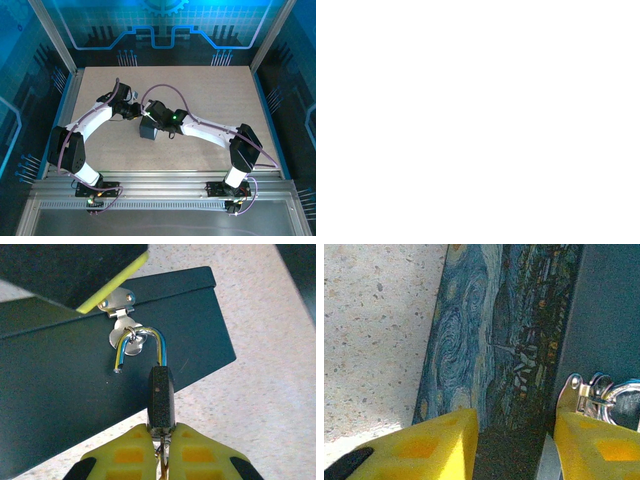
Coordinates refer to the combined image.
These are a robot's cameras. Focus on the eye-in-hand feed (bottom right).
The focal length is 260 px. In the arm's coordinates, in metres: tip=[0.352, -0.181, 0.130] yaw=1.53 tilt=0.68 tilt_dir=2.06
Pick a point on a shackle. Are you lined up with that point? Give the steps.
Shackle: at (638, 389)
Where the gripper would land, going straight down: (498, 410)
Offset right in the picture ≈ 0.047 m
Offset up in the picture ≈ 0.008 m
Picture right, in the arm's axes = (cos(yaw), sin(yaw)) = (cos(1.53), sin(1.53)) = (0.041, 0.999)
Picture up, in the arm's axes = (-sin(yaw), cos(yaw)) = (-0.999, 0.041)
Move = offset right * picture right + offset up * picture up = 0.047 * (0.041, 0.999) + 0.008 * (-0.999, 0.041) = (-0.006, 0.047) m
New position = tip + move = (0.352, -0.181) + (-0.006, 0.047) = (0.346, -0.134) m
Distance to move = sqrt((-0.006)^2 + 0.047^2) = 0.047 m
Lined up (within 0.02 m)? 0.047 >= 0.02, so no
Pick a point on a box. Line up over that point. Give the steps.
Box: at (501, 311)
Where the gripper would land, going straight down: (498, 410)
Offset right in the picture ≈ 0.012 m
Offset up in the picture ≈ 0.039 m
Picture right, in the arm's axes = (cos(yaw), sin(yaw)) = (cos(1.53), sin(1.53)) = (0.041, 0.999)
Picture up, in the arm's axes = (-sin(yaw), cos(yaw)) = (-0.999, 0.041)
Move = offset right * picture right + offset up * picture up = 0.012 * (0.041, 0.999) + 0.039 * (-0.999, 0.041) = (-0.038, 0.014) m
New position = tip + move = (0.352, -0.181) + (-0.038, 0.014) = (0.314, -0.167) m
Distance to move = sqrt((-0.038)^2 + 0.014^2) = 0.040 m
Lined up before moving (within 0.02 m)? 0.040 >= 0.02, so no
